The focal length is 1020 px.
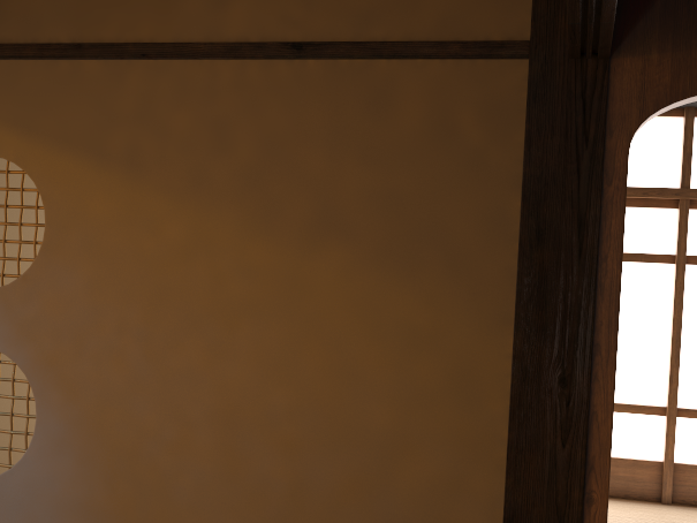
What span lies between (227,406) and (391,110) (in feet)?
3.22

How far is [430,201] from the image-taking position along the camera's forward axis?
2871mm

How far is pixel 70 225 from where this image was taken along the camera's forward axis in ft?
10.2

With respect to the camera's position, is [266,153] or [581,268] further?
[266,153]

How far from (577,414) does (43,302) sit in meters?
1.63

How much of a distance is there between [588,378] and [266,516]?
3.28 feet

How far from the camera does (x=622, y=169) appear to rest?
276 cm

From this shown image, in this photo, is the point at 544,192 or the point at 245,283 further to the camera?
the point at 245,283

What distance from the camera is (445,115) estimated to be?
2.87 m

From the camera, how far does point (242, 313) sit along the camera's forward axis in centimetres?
298

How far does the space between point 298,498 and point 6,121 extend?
1.47m

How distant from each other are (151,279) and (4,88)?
776mm

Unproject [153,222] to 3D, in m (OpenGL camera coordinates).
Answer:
(-0.58, 0.12, -3.05)

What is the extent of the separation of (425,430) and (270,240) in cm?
70

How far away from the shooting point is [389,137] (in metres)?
2.90

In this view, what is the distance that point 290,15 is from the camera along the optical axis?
9.76 feet

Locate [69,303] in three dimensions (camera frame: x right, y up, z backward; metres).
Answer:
(-0.86, -0.13, -3.11)

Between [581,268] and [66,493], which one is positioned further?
[66,493]

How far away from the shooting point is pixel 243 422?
2974mm

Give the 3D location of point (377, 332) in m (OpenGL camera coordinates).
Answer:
(0.08, -0.20, -2.89)

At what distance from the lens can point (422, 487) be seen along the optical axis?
9.37 feet
